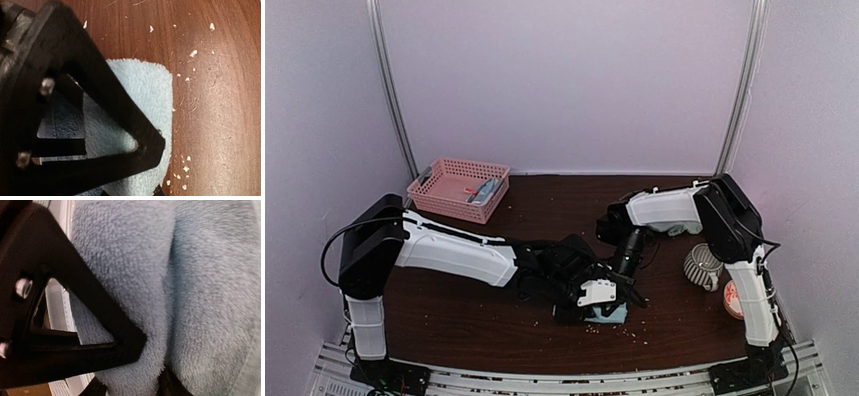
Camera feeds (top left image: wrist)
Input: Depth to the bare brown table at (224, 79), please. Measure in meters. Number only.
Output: 0.114
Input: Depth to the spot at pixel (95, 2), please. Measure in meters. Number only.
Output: 0.148
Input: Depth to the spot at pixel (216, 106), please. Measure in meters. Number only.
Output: 0.112
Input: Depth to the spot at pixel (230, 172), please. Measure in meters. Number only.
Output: 0.102
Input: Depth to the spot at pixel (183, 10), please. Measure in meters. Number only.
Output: 0.128
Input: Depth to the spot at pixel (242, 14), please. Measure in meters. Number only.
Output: 0.117
